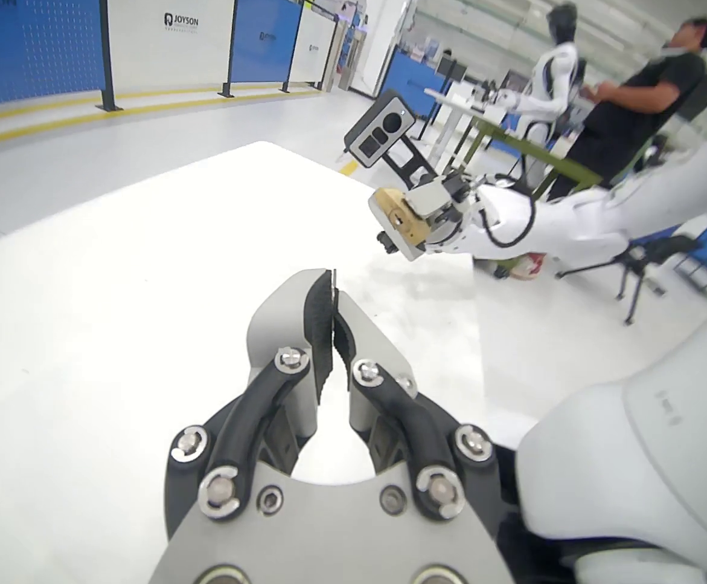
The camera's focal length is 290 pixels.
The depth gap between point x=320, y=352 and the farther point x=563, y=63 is 68 inches.
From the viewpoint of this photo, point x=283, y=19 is 126 inches away.
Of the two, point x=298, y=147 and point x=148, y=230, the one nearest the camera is point x=148, y=230.
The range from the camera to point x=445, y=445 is 3 inches.
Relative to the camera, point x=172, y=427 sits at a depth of 9 inches.
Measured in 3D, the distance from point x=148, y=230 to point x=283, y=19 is 166 inches.
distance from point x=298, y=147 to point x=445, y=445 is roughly 117 inches
